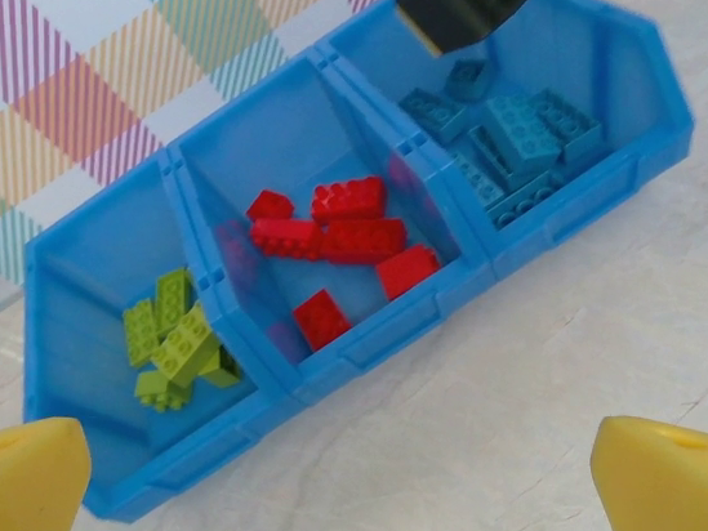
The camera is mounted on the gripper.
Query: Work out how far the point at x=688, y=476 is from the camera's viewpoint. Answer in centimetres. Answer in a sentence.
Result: I'd estimate 7 cm.
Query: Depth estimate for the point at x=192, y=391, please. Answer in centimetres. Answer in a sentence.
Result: The depth is 42 cm.
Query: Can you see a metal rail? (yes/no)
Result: No.
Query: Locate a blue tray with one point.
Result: x=188, y=438
